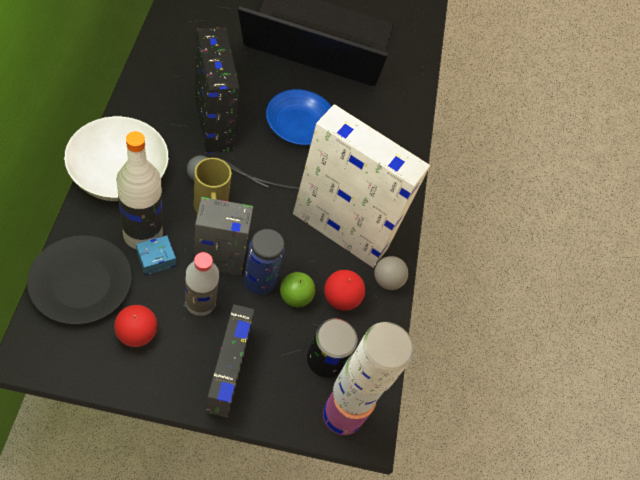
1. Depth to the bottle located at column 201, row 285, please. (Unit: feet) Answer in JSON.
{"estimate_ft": 4.0}
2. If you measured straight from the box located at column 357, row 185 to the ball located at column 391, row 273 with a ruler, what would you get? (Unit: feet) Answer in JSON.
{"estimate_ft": 0.7}
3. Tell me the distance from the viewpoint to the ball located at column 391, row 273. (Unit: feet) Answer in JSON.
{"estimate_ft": 4.5}
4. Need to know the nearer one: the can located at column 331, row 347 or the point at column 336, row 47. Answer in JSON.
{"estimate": "can located at column 331, row 347"}
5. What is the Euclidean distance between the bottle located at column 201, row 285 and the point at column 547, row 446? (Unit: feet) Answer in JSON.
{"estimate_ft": 4.6}
